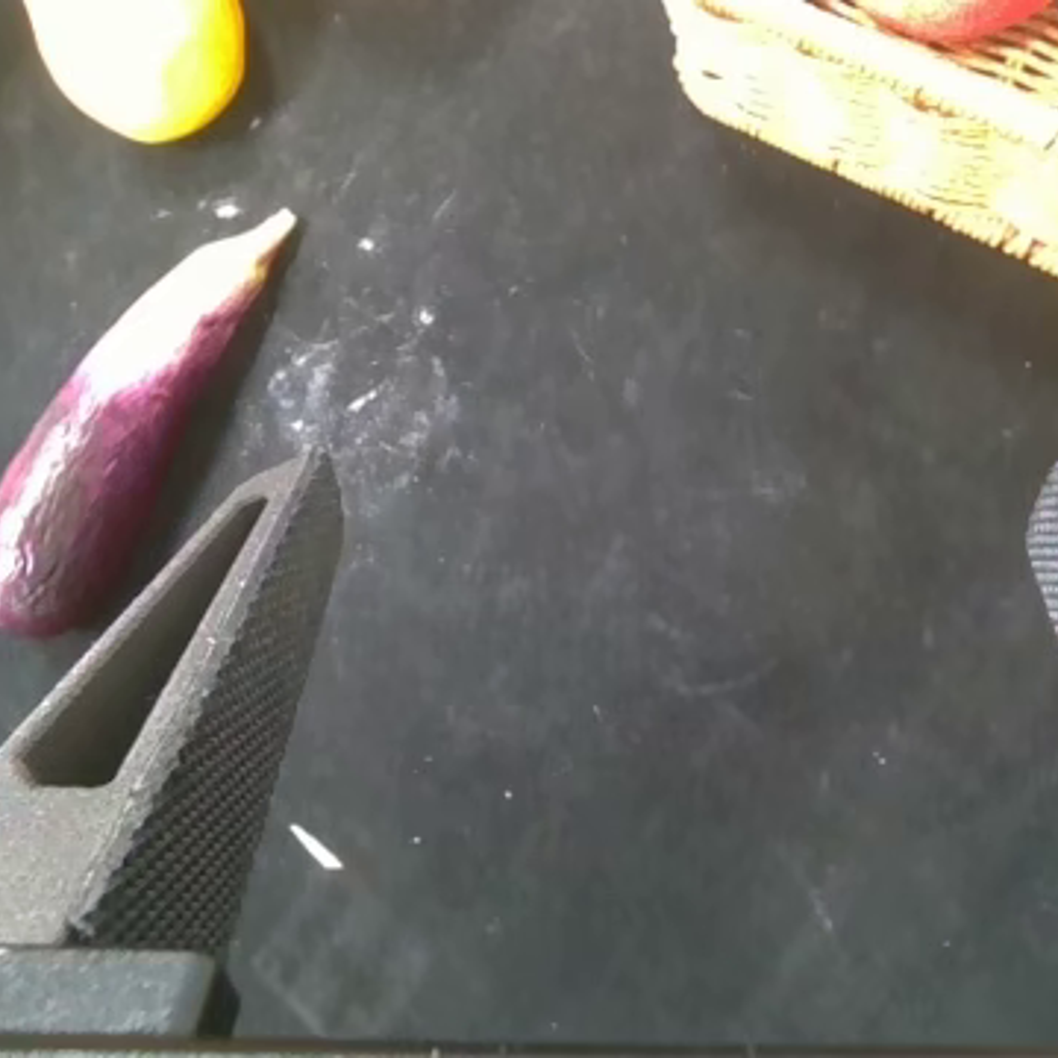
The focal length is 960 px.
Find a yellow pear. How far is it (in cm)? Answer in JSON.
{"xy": [139, 60], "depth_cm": 32.6}
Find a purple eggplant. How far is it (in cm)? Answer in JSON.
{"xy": [124, 427], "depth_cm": 32.1}
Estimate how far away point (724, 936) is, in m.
0.266
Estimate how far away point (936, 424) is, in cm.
26.9
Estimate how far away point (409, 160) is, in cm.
33.7
